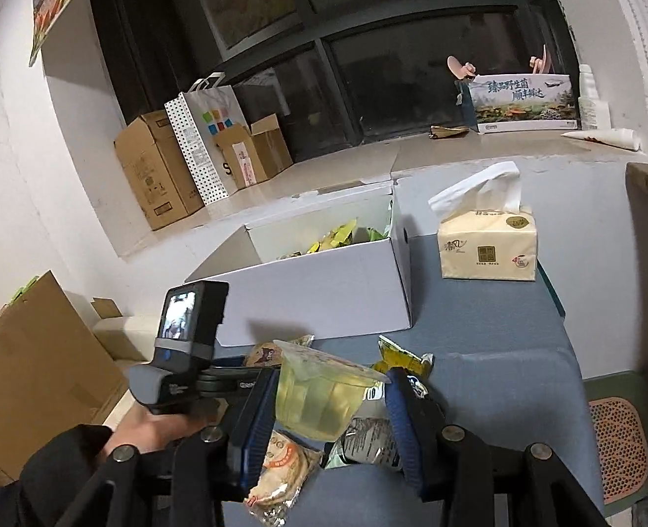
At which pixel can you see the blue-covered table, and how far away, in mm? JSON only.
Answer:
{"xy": [493, 401], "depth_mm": 222}

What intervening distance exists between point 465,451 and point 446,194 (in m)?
0.35

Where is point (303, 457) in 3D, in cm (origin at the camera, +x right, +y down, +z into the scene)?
(-1.9, 16.3, 22.0)

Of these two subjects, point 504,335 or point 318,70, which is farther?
point 318,70

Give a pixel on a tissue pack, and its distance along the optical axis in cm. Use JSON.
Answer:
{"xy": [488, 248], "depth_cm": 34.4}

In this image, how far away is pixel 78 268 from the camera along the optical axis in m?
1.04

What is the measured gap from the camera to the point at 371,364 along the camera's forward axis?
12.46 inches

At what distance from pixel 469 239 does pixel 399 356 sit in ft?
0.60

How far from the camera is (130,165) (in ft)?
2.91

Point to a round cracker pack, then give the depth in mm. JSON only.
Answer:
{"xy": [281, 475], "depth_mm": 208}

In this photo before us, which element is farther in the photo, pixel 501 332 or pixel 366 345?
pixel 366 345

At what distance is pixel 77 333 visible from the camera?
710mm

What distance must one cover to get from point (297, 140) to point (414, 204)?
729mm

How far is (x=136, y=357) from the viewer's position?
1.02 meters

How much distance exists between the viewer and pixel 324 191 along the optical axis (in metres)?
0.57

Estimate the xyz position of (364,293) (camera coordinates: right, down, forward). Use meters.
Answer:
(0.044, 0.033, 0.332)

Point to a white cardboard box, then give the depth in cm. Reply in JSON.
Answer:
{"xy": [335, 278], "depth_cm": 32.8}

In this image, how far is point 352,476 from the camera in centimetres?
20.7

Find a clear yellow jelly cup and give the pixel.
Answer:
[320, 396]

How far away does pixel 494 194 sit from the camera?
338 millimetres

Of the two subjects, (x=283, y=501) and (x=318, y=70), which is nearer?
(x=283, y=501)

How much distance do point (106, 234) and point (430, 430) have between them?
3.635 ft
